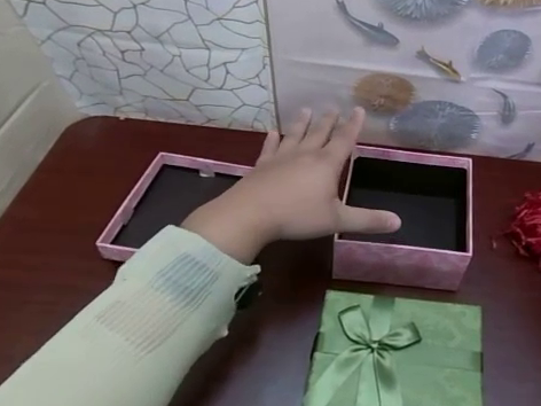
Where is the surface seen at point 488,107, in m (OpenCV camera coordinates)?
(0.270, -0.129, 0.657)

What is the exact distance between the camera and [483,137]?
2.366 ft

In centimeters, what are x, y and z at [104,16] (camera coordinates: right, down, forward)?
(-18.1, -23.0, 66.3)

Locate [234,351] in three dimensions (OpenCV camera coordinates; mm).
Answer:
(-31, 168, 643)

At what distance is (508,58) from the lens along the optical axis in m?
0.57

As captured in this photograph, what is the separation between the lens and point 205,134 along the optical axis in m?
0.82

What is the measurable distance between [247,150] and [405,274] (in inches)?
11.54

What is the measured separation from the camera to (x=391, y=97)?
2.224 ft

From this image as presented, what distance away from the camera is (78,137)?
837 millimetres

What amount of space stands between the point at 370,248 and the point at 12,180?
0.44 metres

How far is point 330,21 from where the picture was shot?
58.7 cm

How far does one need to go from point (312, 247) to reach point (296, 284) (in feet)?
0.17

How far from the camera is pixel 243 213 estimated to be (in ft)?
1.57

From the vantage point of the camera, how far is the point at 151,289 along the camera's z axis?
0.45 metres

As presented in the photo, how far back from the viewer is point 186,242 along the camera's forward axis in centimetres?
46.9
